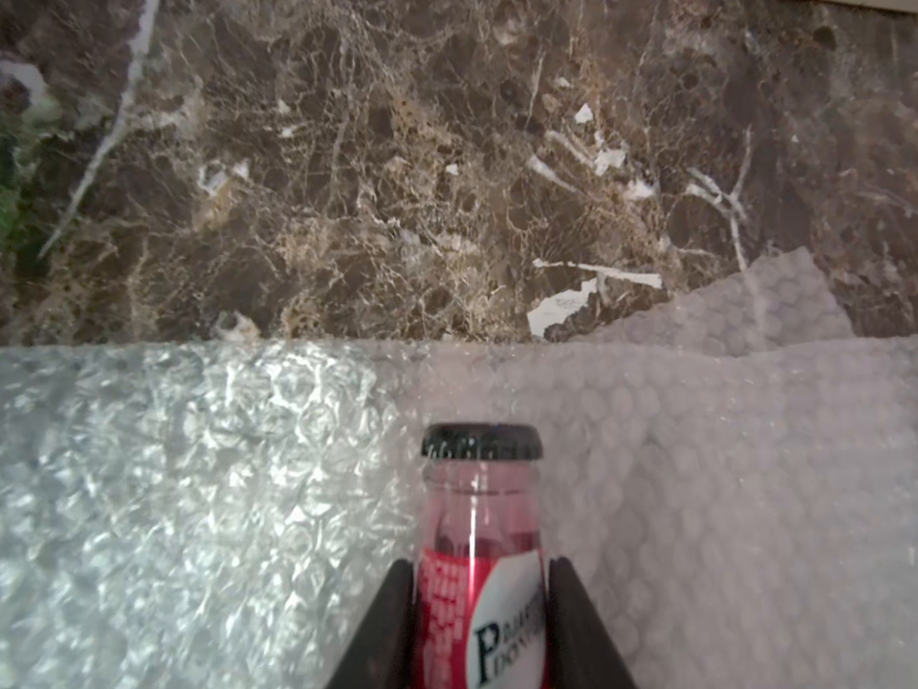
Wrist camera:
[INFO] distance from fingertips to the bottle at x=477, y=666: 0.9in
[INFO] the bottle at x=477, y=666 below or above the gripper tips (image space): below
